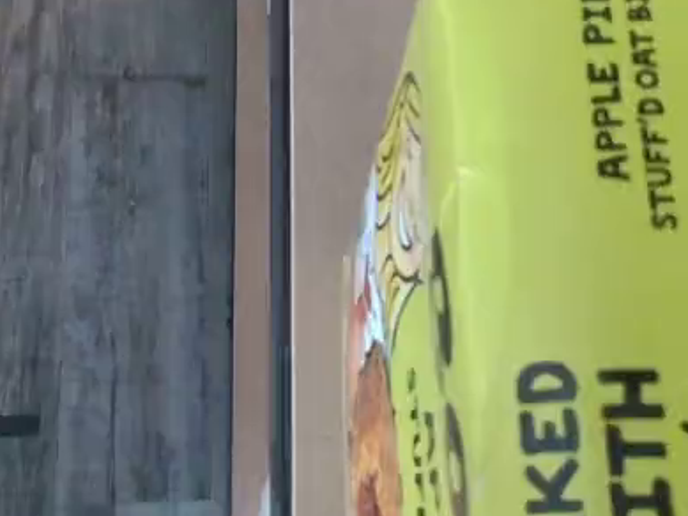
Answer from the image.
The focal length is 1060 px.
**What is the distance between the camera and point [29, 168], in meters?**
I'd say 1.044 meters.

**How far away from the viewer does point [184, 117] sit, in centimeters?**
It's about 108.3 centimeters away.

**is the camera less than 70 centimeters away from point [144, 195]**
No

